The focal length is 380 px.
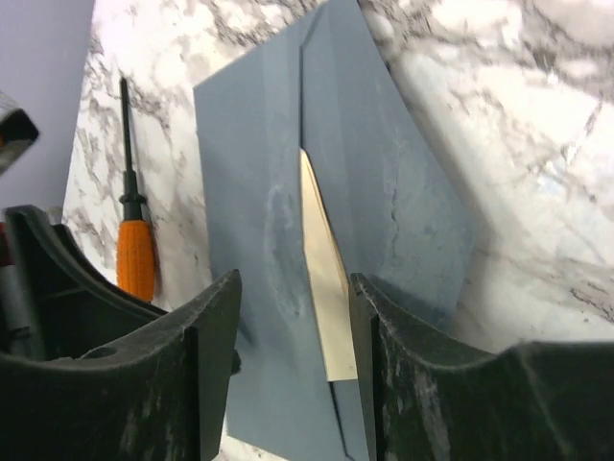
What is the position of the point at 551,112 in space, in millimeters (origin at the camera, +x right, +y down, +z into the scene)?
(74, -37, 114)

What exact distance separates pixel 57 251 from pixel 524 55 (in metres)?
0.191

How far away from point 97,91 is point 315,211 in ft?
0.985

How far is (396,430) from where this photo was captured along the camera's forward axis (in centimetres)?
7.4

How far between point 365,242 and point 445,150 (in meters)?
0.048

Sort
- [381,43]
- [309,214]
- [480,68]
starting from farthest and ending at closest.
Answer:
[309,214] → [381,43] → [480,68]

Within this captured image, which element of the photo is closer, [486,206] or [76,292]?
[486,206]

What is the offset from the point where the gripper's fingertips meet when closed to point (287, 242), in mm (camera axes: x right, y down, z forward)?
(-6, -15, 41)

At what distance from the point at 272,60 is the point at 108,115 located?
0.735ft

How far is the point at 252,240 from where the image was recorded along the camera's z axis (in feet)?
0.686

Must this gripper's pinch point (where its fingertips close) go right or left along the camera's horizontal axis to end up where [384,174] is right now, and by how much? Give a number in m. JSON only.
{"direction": "right", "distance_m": 0.035}

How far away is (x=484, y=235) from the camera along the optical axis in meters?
0.129

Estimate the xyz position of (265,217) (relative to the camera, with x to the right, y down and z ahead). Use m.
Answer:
(-0.024, -0.008, 0.200)

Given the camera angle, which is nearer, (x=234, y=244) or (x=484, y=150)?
(x=484, y=150)

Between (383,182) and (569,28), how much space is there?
0.074 metres

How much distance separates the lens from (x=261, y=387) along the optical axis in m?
0.211

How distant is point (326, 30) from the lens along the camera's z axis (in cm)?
16.6

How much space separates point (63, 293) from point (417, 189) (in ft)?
0.503

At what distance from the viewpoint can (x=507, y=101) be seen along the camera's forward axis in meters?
0.122

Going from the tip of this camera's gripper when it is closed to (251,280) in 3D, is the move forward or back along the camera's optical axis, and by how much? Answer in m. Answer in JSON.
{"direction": "forward", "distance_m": 0.062}

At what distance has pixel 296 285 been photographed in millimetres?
186

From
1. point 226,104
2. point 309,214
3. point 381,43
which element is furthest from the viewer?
point 226,104

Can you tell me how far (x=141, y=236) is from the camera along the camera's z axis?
284mm

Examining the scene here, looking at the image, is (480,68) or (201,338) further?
(480,68)

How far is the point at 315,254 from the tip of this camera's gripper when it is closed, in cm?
3.1

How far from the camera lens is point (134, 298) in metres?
0.179

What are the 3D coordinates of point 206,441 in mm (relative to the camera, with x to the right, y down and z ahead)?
(-27, 54, 96)
